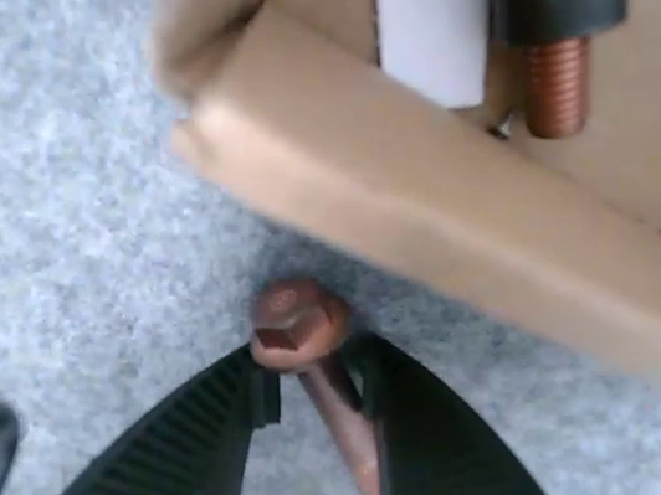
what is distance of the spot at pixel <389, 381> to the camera 10.5cm
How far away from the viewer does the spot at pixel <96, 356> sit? 11.8cm
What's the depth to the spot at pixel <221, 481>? 8.9cm
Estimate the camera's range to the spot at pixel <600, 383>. 12.6cm
